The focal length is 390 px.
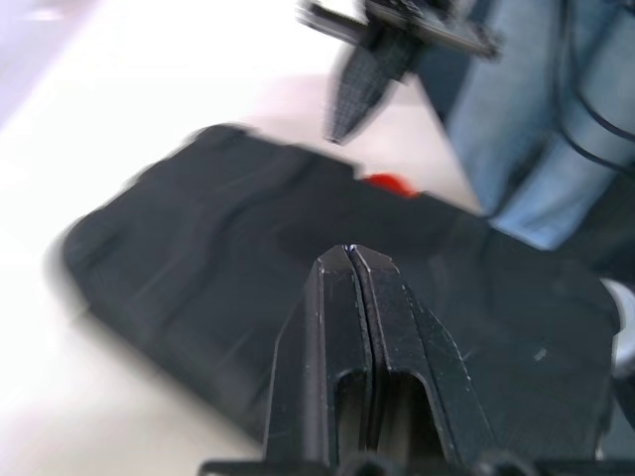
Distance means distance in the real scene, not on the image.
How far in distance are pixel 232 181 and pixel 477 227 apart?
13.3 cm

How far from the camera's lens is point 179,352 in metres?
0.160

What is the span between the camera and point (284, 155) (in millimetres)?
235

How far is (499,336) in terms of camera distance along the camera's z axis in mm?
150

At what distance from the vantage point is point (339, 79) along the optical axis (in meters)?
0.218

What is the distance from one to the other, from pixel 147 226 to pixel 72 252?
1.43 inches

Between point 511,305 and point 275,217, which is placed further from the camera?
point 275,217

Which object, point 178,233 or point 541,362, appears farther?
point 178,233

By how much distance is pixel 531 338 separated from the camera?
6.01 inches

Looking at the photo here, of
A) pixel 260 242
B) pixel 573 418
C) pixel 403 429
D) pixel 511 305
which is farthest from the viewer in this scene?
pixel 260 242

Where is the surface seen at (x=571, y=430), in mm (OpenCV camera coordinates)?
(87, 66, 132)

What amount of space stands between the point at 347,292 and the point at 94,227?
0.565 ft

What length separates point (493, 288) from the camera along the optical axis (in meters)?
0.176

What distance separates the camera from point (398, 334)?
63 millimetres

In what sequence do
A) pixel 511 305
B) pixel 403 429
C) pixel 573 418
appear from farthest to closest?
pixel 511 305 → pixel 573 418 → pixel 403 429

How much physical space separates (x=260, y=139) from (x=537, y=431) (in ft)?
0.670

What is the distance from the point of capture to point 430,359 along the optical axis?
0.200 ft

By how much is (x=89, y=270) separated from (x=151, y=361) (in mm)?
54

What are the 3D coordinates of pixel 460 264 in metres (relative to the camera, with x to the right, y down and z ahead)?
(0.068, 0.012, 0.185)

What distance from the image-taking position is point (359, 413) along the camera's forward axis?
0.060 m

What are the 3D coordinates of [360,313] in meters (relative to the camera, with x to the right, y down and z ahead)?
(0.007, 0.013, 0.067)

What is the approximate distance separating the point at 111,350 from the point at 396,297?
0.585ft

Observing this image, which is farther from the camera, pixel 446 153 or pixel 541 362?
pixel 446 153
